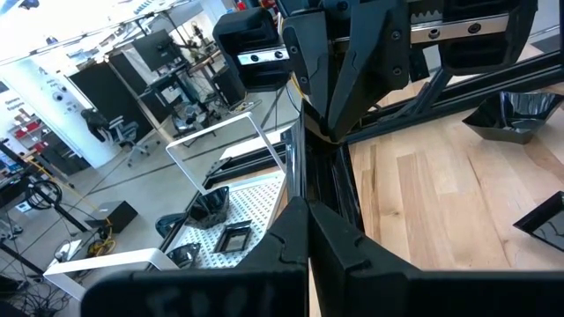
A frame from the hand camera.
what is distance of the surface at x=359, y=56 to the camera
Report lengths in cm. 15.4cm
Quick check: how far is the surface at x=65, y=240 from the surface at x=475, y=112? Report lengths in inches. 148.0in
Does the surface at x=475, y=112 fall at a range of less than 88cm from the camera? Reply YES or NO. YES
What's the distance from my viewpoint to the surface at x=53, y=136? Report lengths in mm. 4421mm
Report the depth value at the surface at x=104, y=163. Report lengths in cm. 507.1cm
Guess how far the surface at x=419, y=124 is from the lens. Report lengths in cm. 51.0cm
